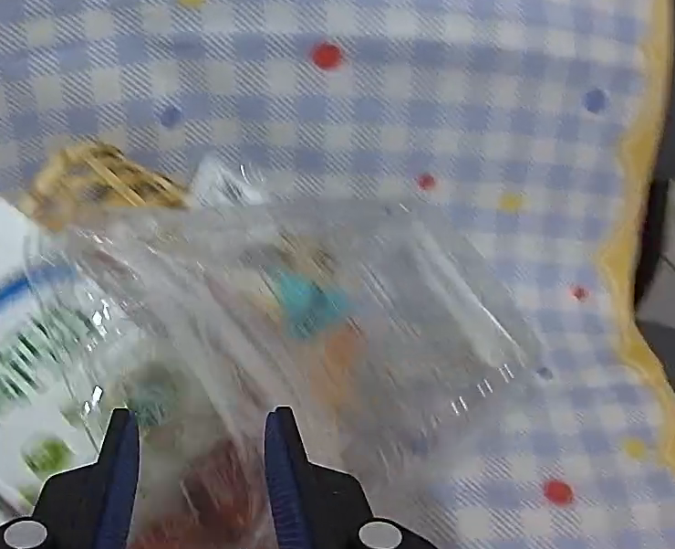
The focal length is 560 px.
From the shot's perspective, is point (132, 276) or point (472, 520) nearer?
point (132, 276)

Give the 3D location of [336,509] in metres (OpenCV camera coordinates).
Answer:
(0.001, 0.037, 0.085)

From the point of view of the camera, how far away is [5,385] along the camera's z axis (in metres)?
0.132

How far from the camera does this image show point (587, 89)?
0.951 ft

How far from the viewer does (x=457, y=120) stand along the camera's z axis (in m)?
0.297

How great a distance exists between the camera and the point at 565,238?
1.102ft

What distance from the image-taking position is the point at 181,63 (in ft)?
0.861

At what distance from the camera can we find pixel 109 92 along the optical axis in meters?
0.259

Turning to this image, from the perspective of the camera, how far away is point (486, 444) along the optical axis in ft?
0.820

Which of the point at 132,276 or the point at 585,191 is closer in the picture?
the point at 132,276

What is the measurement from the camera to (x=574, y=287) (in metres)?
0.342

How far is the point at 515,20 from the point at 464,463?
0.221 meters

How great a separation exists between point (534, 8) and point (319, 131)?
0.459 ft

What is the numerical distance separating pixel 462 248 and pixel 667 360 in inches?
6.02

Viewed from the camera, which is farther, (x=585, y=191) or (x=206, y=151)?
(x=585, y=191)

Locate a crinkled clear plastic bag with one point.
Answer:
[285,295]

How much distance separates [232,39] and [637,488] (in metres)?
0.294

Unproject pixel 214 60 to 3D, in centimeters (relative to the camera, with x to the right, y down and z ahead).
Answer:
(-5.8, -10.8, 26.5)
